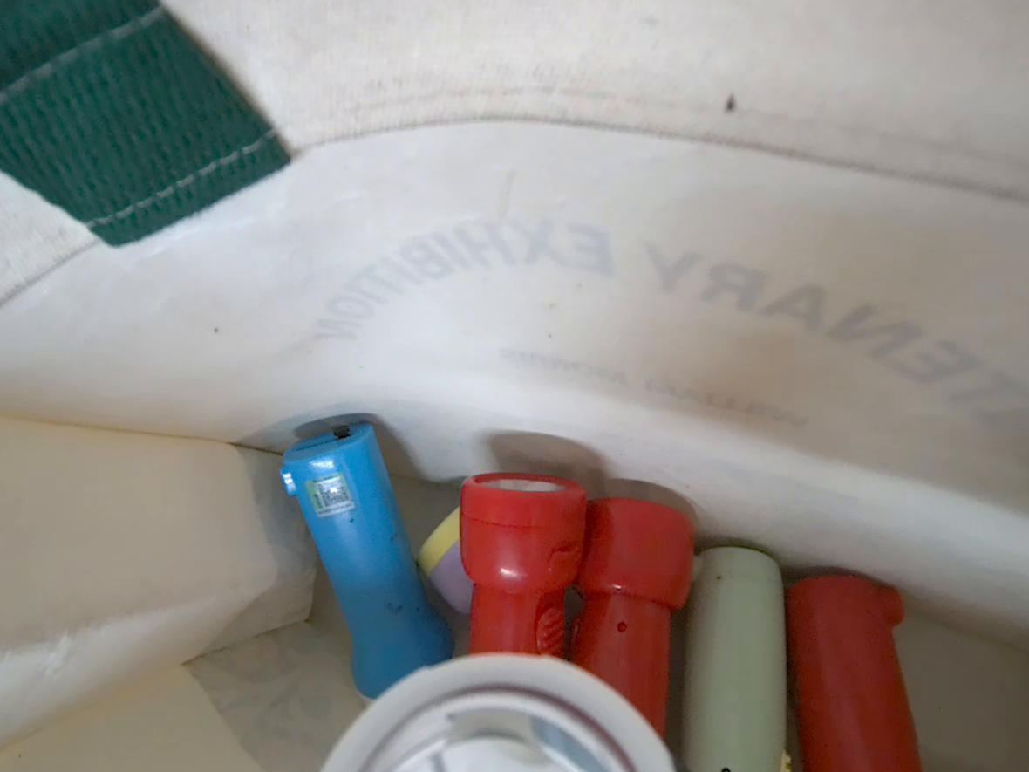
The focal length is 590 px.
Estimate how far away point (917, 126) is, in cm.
6.8
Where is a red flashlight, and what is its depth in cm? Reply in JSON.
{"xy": [522, 511], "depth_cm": 19.6}
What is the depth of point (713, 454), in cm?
17.9
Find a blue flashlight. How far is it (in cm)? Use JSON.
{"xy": [337, 479], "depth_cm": 22.2}
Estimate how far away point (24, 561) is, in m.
0.132
